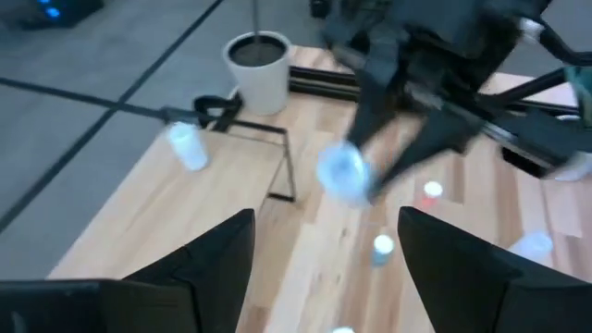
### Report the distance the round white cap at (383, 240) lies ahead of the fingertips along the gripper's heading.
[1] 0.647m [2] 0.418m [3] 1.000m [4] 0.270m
[4]

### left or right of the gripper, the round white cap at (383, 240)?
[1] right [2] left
[1]

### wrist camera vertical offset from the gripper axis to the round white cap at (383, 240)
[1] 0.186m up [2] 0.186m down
[2]

